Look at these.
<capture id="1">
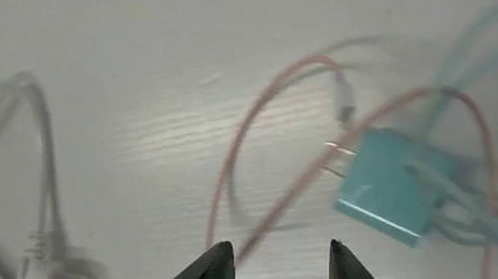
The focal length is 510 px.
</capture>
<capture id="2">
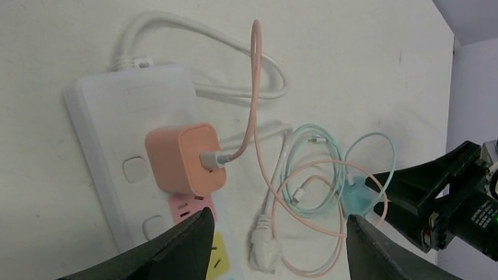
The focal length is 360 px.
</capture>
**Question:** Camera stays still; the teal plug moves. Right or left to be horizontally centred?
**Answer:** Left.

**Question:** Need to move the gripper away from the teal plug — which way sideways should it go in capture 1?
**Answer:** Left.

